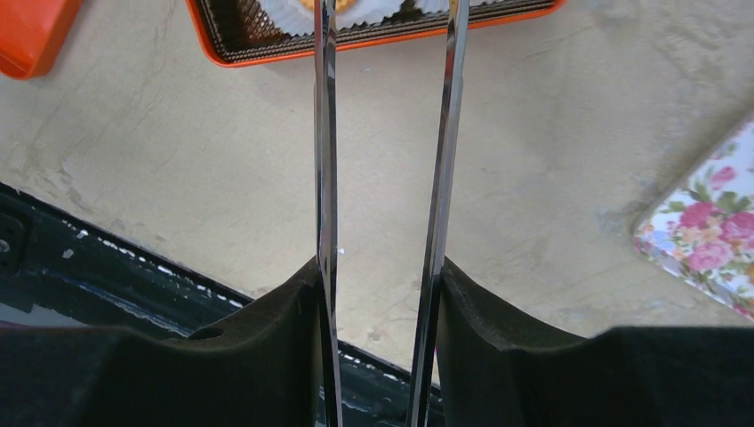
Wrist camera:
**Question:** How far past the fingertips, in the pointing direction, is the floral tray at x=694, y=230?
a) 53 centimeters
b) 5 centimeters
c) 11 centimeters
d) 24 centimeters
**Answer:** c)

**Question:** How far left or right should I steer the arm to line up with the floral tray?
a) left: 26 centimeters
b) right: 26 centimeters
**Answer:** b)

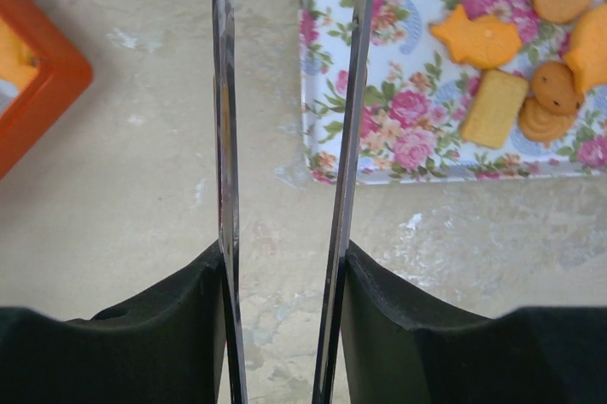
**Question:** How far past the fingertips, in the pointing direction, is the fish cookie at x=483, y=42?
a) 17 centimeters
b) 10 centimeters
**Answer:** a)

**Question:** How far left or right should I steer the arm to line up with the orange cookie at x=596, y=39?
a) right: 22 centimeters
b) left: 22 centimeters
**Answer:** a)

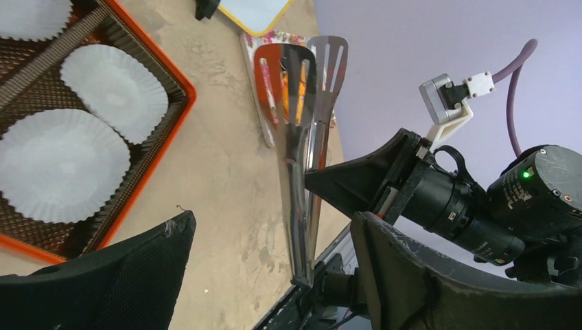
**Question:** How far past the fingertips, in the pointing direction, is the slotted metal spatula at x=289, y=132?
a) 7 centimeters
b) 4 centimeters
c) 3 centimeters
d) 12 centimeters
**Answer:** a)

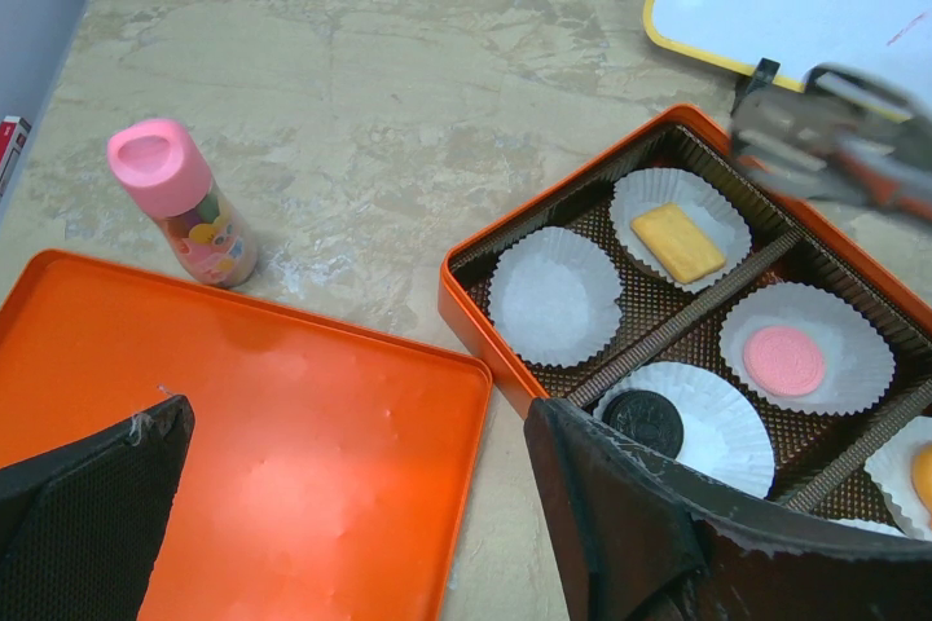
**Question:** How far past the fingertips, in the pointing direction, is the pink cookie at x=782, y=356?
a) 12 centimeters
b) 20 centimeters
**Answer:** a)

